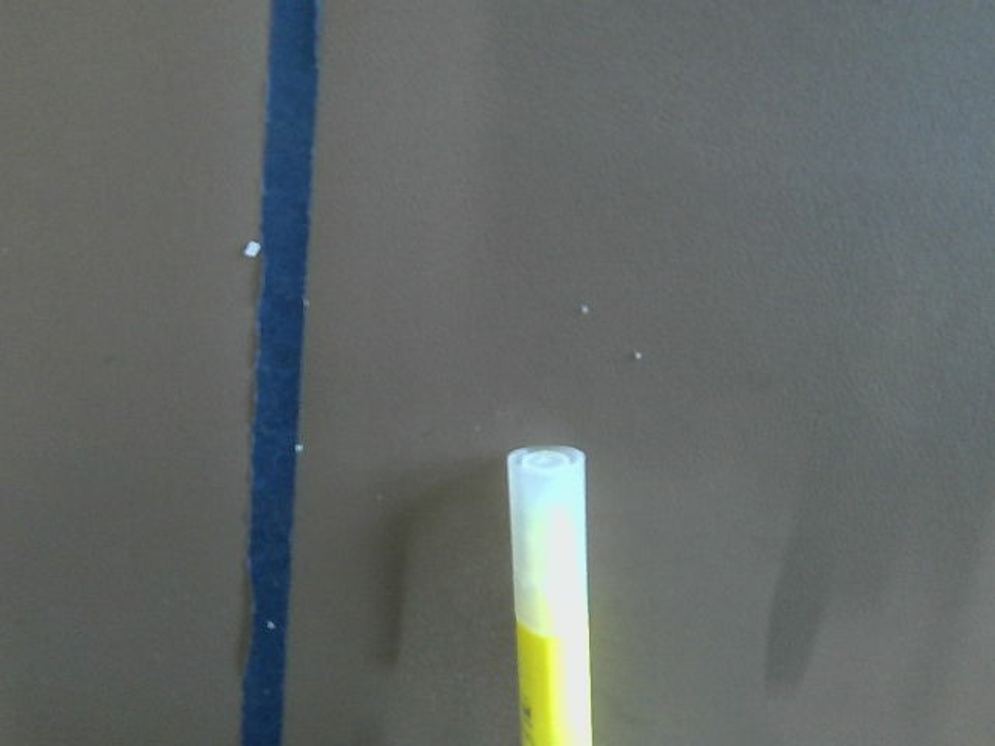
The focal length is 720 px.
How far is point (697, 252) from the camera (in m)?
0.144
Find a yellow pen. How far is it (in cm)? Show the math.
Position in the image: (548, 473)
Opposite edges: (515, 598), (586, 594)
Size in pixels = sqrt((586 - 515)^2 + (598 - 594)^2) = 71 px
Actual size ≈ 1.5 cm
Depth = focal length * actual size / size in pixels = 720 * 1.5 / 71 = 15.2 cm
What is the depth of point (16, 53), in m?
0.142
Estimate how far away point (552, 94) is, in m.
0.139
